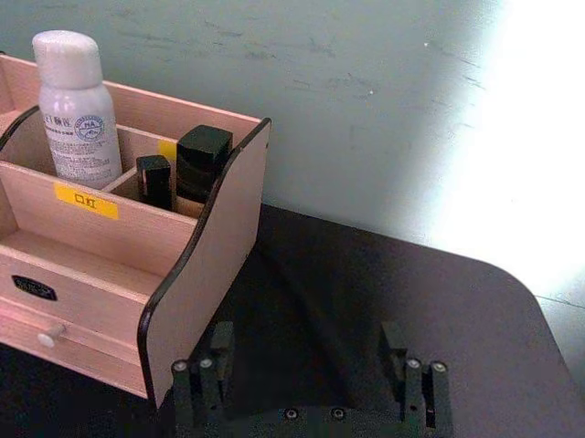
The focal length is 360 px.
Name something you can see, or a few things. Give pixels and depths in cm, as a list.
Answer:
- bottle [78,109]: 22.7 cm

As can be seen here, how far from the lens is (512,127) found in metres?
0.349

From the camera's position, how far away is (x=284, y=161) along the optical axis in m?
0.425

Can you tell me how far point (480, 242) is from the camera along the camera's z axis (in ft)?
1.409

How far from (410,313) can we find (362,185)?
156 mm

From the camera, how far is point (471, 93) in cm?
34.0

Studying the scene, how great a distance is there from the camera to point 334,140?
397 millimetres

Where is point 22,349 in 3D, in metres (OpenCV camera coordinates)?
(-0.188, 0.092, 0.250)

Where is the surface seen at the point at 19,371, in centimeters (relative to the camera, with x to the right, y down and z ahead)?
(-18.3, 10.4, 24.2)

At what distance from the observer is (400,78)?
346 mm

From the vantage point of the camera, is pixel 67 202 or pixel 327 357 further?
pixel 327 357

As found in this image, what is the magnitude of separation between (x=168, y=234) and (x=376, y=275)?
0.218m

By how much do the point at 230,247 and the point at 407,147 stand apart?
0.219 m

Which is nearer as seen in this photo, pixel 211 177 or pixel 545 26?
pixel 211 177

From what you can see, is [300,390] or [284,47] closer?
[300,390]

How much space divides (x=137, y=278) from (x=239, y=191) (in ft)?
0.326

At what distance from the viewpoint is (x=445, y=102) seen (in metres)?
0.350

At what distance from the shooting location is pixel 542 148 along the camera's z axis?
1.163 feet
